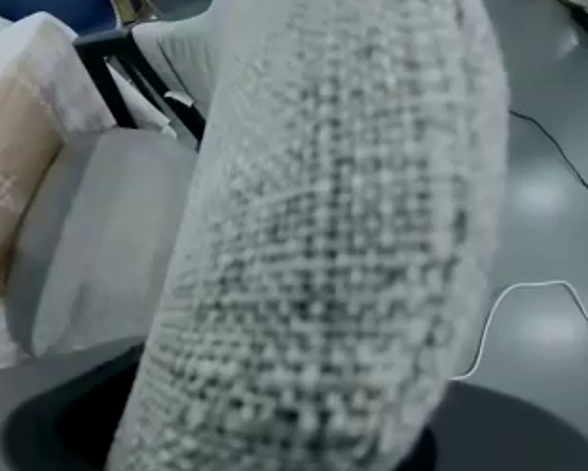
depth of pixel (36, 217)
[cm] about 33.5 cm
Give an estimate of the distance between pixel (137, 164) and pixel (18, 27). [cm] about 33.0 cm
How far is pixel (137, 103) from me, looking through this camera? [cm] about 48.7 cm
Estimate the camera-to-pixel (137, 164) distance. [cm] about 41.6 cm
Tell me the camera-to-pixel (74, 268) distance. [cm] about 36.4 cm
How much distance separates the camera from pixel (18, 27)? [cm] about 25.3 cm
